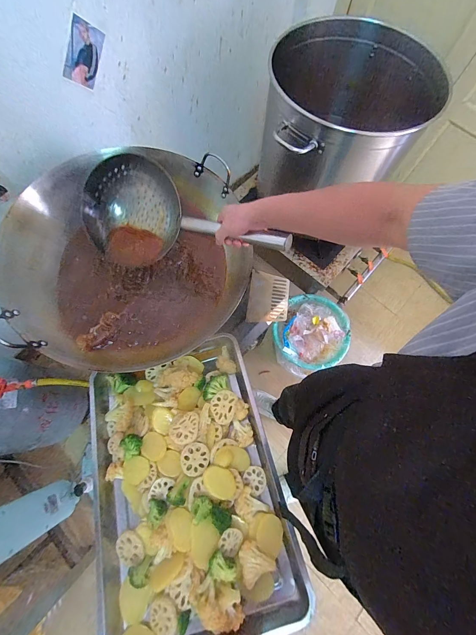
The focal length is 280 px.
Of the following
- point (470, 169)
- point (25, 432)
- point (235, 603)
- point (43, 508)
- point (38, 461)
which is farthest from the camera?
point (470, 169)

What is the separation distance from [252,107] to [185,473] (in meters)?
1.394

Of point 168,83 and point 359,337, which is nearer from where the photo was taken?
point 168,83

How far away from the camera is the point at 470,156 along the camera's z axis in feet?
3.640

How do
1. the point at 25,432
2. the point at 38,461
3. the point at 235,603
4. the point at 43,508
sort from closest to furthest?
the point at 235,603
the point at 43,508
the point at 25,432
the point at 38,461

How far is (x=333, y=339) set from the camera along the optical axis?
1093 mm

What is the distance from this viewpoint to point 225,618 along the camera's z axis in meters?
0.478

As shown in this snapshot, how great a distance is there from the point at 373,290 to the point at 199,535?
130.3cm

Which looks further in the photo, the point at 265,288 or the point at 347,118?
the point at 347,118

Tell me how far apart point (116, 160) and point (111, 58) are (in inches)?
12.76

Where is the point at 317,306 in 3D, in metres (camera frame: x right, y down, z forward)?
(0.325, -0.048, 1.142)

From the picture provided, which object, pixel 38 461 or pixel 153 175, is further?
pixel 38 461

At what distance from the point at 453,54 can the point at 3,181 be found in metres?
1.319

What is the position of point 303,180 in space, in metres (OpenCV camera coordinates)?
(0.206, -0.434, 0.865)

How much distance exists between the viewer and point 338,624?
0.473 m

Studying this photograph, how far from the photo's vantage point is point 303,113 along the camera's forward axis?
667 millimetres

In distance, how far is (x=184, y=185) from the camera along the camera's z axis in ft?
2.427

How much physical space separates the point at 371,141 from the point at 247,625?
1037 millimetres

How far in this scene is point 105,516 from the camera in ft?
1.876

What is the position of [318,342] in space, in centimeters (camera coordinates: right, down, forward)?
(31.7, 9.7, 109.8)

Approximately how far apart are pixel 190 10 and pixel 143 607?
140.7 centimetres

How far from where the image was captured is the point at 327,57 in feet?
2.825

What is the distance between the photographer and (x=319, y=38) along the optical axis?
2.685 ft
